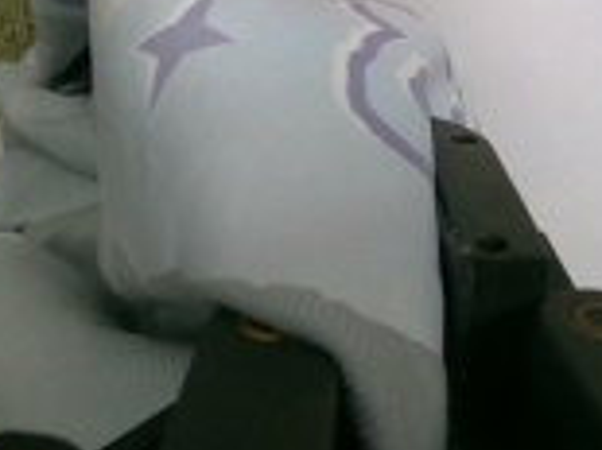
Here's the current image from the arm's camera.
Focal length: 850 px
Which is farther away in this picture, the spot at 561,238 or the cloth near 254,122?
the spot at 561,238
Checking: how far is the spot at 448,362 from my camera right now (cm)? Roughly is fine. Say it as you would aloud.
nine centimetres
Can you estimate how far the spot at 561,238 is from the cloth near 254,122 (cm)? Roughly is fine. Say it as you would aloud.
thirty-six centimetres
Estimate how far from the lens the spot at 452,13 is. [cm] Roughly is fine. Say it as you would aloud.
forty-one centimetres
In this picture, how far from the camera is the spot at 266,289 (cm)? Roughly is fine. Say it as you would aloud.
eight centimetres
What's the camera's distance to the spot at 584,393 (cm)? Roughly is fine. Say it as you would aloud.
seven centimetres
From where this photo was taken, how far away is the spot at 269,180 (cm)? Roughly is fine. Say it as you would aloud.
eight centimetres
